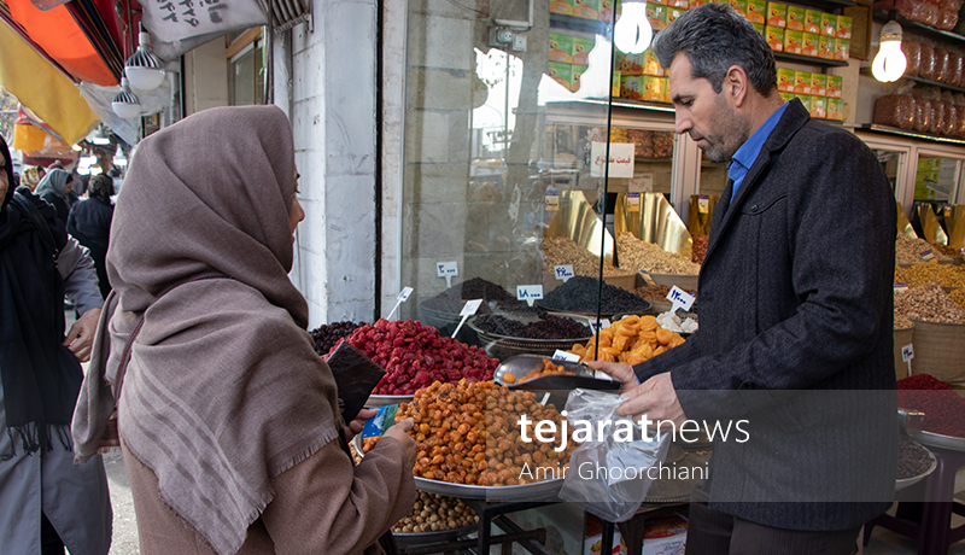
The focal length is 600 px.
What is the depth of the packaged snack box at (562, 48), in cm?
250.6
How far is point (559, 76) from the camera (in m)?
2.599
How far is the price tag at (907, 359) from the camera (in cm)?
350.0
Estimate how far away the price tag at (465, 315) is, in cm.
289.1
